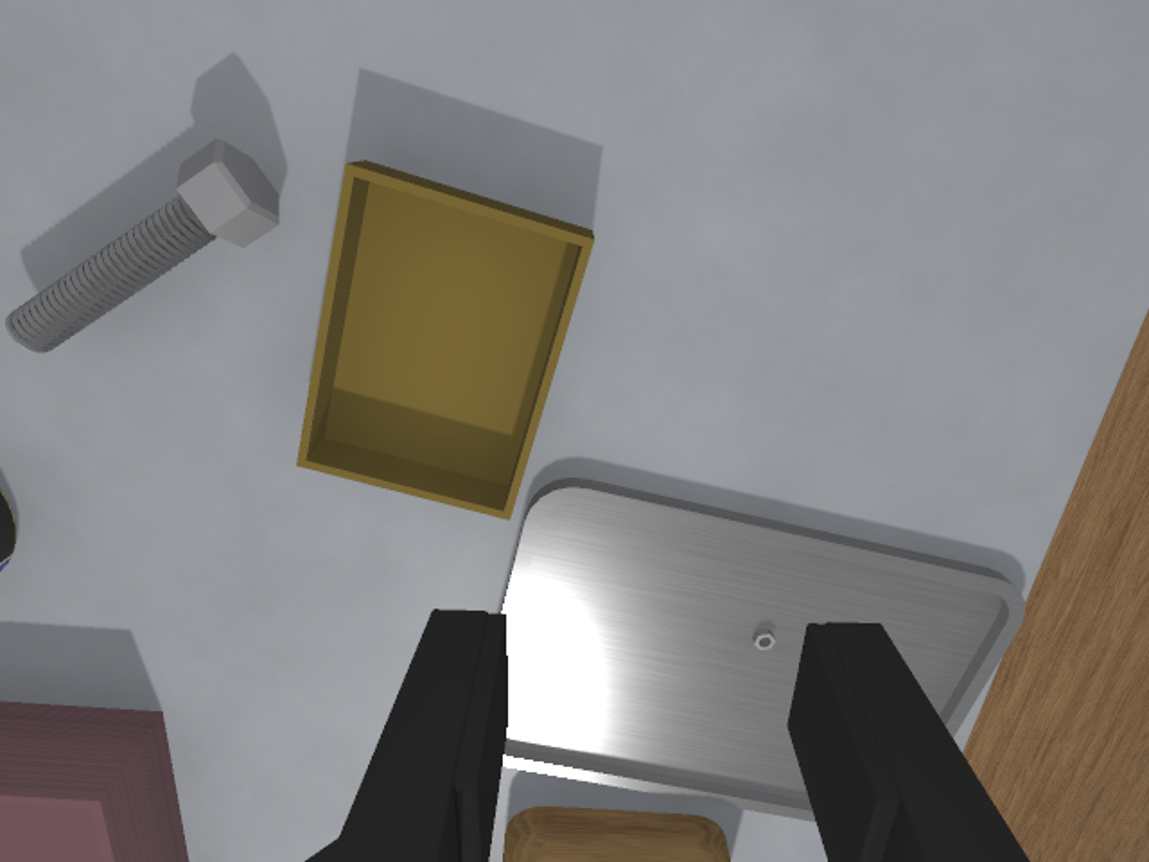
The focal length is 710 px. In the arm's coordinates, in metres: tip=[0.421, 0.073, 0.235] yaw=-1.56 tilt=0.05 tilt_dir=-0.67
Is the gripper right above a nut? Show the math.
Nut: pixel (763, 634)
Spot straight below the gripper: (597, 306)
Gap right in the picture ≈ 0.090 m
Gap up in the picture ≈ -0.166 m
Picture right, in the arm's axes = (cos(yaw), sin(yaw)) = (cos(-1.56), sin(-1.56)) = (0.011, -1.000)
Picture up, in the arm's axes = (-sin(yaw), cos(yaw)) = (1.000, 0.011)
Move = gap right · picture right + gap up · picture up = 0.090 · (0.011, -1.000) + (-0.166) · (1.000, 0.011) = (-0.165, -0.092) m
Goal = tip + move = (0.421, 0.073) + (-0.165, -0.092) = (0.256, -0.019) m
Distance to move = √((-0.165)² + (-0.092)²) = 0.189 m
Lined up (within 0.02 m)? 0.189 ≥ 0.02, so no
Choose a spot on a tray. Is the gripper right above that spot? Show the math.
Tray: pixel (437, 338)
Spot straight below the gripper: (597, 306)
Gap right in the picture ≈ -0.068 m
Gap up in the picture ≈ -0.014 m
Picture right, in the arm's axes = (cos(yaw), sin(yaw)) = (cos(-1.56), sin(-1.56)) = (0.011, -1.000)
Picture up, in the arm's axes = (-sin(yaw), cos(yaw)) = (1.000, 0.011)
Move = gap right · picture right + gap up · picture up = -0.068 · (0.011, -1.000) + (-0.014) · (1.000, 0.011) = (-0.015, 0.068) m
Goal = tip + move = (0.421, 0.073) + (-0.015, 0.068) = (0.406, 0.141) m
Distance to move = √((-0.015)² + 0.068²) = 0.070 m
Lined up (within 0.02 m)? 0.070 ≥ 0.02, so no
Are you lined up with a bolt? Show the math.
Bolt: pixel (153, 246)
Spot straight below the gripper: (597, 306)
Gap right in the picture ≈ -0.171 m
Gap up in the picture ≈ 0.026 m
Picture right, in the arm's axes = (cos(yaw), sin(yaw)) = (cos(-1.56), sin(-1.56)) = (0.011, -1.000)
Picture up, in the arm's axes = (-sin(yaw), cos(yaw)) = (1.000, 0.011)
Move = gap right · picture right + gap up · picture up = -0.171 · (0.011, -1.000) + 0.026 · (1.000, 0.011) = (0.024, 0.171) m
Goal = tip + move = (0.421, 0.073) + (0.024, 0.171) = (0.445, 0.244) m
Distance to move = √(0.024² + 0.171²) = 0.173 m
Lined up (within 0.02 m)? 0.173 ≥ 0.02, so no
